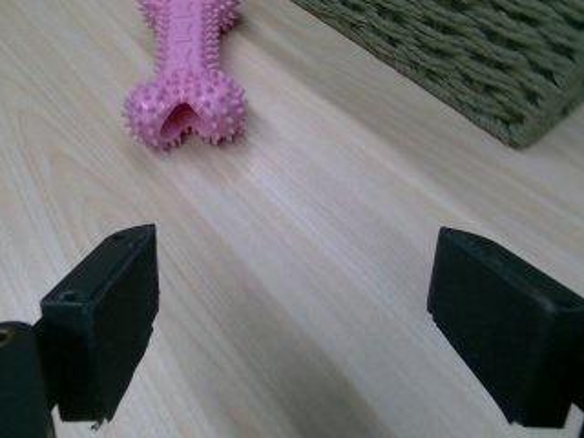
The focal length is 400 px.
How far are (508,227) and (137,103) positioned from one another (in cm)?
17.0

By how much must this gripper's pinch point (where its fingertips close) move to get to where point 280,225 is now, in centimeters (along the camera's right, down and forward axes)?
(-0.4, -0.4, 6.3)

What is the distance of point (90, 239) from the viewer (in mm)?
171

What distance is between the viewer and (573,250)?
0.17m

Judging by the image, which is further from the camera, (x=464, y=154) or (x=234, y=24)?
(x=234, y=24)

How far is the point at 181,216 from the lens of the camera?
0.18 m

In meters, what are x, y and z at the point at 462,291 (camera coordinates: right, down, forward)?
(0.037, 0.016, 0.090)

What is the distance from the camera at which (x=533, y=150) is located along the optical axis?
19.5 cm

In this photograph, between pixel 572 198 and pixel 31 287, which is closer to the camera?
pixel 31 287

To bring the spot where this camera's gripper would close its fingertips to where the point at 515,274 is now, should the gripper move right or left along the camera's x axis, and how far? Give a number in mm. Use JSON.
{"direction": "right", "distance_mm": 43}

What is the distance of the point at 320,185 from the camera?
185 millimetres

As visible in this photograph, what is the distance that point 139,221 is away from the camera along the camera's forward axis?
0.18m

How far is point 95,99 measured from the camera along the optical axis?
214mm

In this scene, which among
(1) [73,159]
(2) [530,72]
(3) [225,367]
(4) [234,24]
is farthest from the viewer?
(4) [234,24]

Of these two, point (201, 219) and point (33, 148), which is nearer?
point (201, 219)

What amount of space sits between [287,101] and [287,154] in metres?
0.04

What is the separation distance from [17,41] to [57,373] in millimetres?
265

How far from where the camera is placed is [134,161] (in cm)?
19.2

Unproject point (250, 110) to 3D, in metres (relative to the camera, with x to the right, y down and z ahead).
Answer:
(-0.022, -0.057, 0.208)

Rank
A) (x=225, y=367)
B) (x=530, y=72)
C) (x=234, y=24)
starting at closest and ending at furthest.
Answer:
(x=225, y=367) < (x=530, y=72) < (x=234, y=24)

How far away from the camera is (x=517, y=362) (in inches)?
2.92

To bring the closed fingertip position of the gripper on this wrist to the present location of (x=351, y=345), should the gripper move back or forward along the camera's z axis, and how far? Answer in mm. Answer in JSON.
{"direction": "forward", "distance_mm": 38}

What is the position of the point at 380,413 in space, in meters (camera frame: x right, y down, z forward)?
(0.030, 0.067, 0.140)

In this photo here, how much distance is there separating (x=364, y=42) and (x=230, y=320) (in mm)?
170

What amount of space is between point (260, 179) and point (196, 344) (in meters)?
0.08

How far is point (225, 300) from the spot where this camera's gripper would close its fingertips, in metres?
0.06
